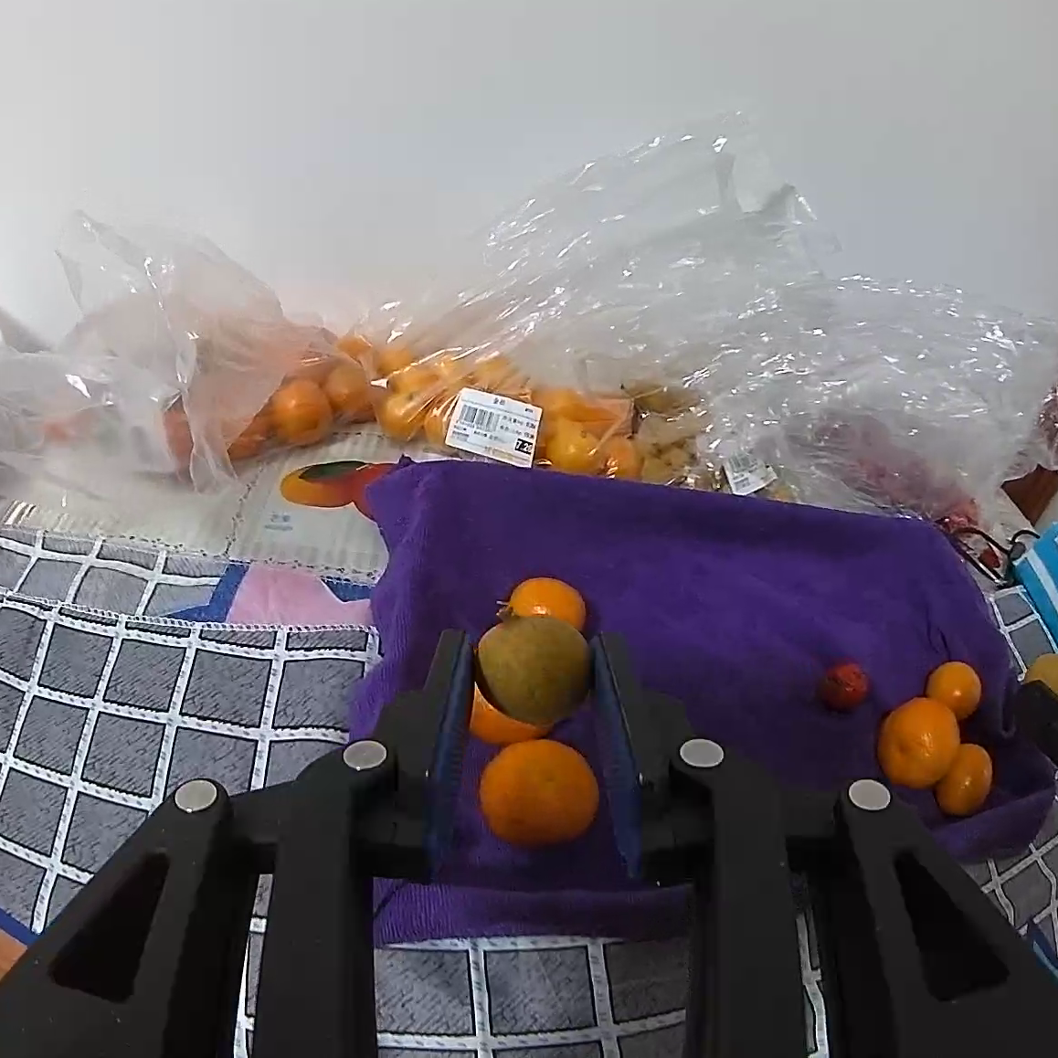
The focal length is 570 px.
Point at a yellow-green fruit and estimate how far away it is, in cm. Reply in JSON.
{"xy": [531, 660], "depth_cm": 10.8}
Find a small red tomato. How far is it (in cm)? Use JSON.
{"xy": [846, 684], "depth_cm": 22.8}
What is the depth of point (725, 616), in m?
0.27
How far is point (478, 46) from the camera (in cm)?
26.4
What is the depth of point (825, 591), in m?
0.29
